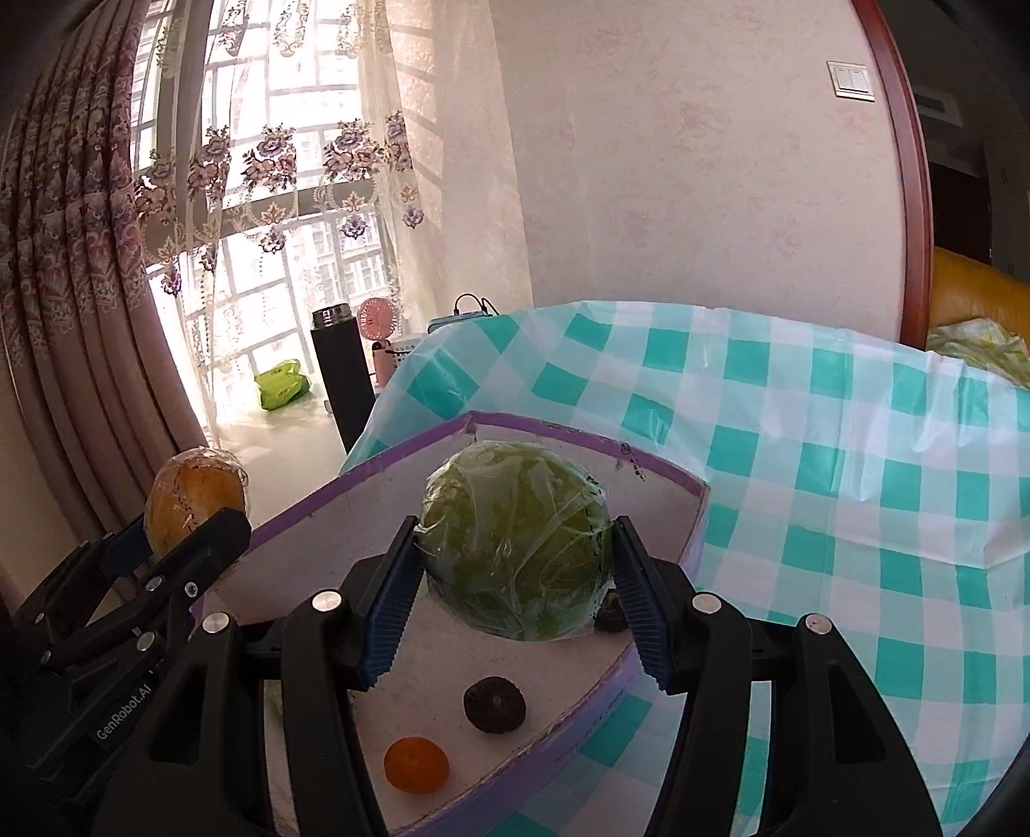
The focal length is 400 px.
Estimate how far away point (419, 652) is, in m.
0.279
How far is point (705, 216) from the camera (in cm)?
71.4
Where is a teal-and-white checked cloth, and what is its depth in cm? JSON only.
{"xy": [749, 408], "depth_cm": 42.1}
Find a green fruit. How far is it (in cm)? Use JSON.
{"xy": [516, 524], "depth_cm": 9.6}
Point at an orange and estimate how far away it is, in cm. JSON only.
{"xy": [416, 762], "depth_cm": 17.0}
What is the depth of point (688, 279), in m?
0.816
